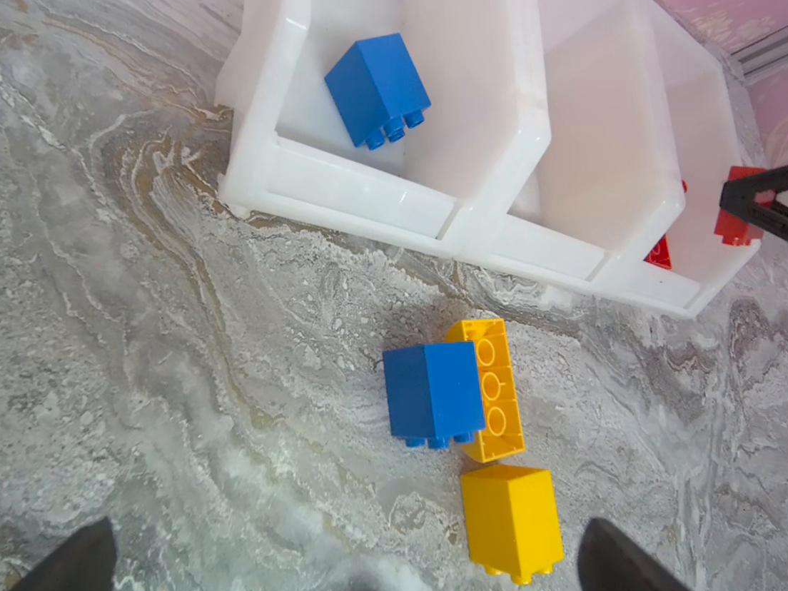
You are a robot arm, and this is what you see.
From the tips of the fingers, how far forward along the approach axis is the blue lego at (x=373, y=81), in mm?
Roughly 180mm.
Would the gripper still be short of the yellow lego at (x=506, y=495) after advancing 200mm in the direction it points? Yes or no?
no
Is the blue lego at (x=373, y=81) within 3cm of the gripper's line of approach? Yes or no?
no
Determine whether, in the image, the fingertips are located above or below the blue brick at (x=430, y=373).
The fingertips appear below the blue brick at (x=430, y=373) in the image.
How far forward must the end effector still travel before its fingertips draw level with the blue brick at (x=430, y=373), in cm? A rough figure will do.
It's 11cm.
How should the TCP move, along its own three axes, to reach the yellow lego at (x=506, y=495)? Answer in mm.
You'd move 74mm to the right, 99mm down and 93mm forward.
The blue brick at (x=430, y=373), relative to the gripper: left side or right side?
Right, I think.
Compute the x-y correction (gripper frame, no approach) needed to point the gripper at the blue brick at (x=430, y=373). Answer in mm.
To line the gripper up with the blue brick at (x=430, y=373) in its own frame, it should move 37mm to the right and 45mm down.
